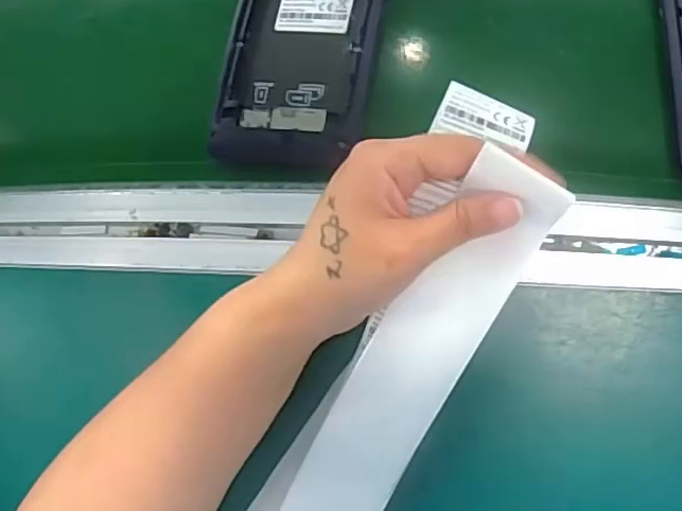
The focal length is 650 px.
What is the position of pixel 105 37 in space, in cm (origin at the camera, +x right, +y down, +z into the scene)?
(-42.3, -36.4, 102.5)

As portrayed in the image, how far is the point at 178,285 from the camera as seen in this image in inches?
17.66

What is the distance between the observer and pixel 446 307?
0.883 ft

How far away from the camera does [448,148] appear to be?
254 millimetres

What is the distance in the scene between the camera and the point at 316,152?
1.033 ft

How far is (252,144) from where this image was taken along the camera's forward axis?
0.323 m

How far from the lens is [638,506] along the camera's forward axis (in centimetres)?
27.7

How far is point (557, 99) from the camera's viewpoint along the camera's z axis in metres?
0.316

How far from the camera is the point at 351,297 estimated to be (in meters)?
0.261

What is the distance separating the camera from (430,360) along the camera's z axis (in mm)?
273

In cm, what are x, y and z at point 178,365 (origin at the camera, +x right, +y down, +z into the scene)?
(-7.3, 4.6, 27.8)
